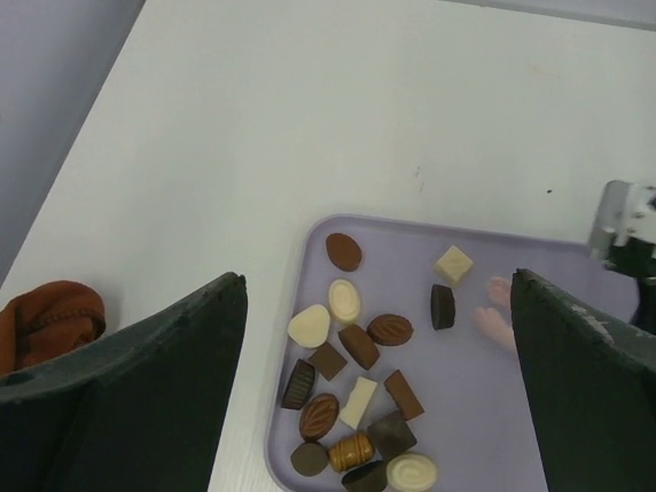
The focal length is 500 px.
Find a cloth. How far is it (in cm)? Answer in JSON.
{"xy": [49, 320], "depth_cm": 34.5}
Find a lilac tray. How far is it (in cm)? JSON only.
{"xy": [475, 431], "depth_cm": 37.1}
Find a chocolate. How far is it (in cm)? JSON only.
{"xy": [398, 388], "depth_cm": 36.6}
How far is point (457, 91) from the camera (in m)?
0.519
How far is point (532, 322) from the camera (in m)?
0.126
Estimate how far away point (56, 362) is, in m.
0.083
